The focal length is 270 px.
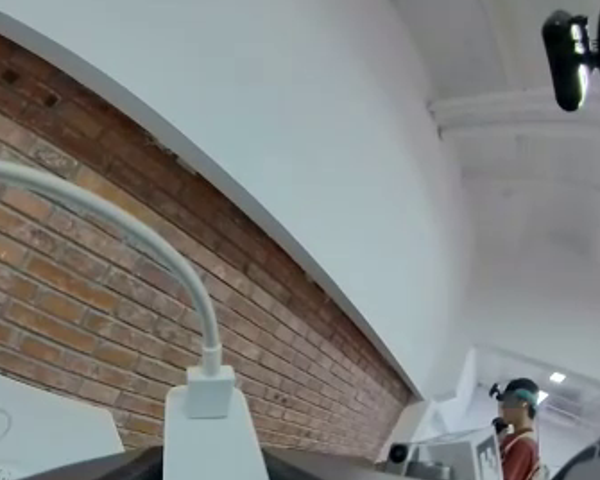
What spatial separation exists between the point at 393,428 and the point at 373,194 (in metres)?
2.213

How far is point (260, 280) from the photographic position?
0.906 meters

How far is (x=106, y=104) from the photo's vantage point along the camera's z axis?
54.9 cm

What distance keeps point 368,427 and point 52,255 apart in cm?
214.8

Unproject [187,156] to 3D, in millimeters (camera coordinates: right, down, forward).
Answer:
(-260, -215, 634)

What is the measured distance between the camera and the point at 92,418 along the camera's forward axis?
0.413 m

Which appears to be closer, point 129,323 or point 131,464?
point 131,464

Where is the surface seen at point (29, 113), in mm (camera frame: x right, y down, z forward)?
(-557, -339, 413)

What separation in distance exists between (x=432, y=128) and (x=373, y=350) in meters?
1.393

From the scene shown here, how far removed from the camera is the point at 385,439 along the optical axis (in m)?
2.104

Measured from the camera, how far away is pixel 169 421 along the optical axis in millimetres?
79

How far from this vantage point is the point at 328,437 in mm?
1343

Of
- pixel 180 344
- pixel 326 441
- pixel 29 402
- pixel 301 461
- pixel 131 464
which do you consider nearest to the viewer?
pixel 131 464

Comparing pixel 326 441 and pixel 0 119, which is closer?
pixel 0 119

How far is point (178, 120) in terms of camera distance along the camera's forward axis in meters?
0.549

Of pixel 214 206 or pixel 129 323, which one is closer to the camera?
pixel 129 323

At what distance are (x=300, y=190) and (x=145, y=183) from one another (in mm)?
430

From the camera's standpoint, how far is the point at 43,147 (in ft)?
1.439

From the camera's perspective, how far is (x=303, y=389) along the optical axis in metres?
1.119

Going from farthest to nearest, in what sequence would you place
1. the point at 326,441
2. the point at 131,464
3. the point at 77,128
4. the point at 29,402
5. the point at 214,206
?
the point at 326,441
the point at 214,206
the point at 77,128
the point at 29,402
the point at 131,464

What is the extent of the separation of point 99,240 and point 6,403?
0.429 metres

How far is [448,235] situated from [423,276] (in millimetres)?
538

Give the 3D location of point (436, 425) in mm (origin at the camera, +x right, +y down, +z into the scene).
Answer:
(1495, 1704, 2345)
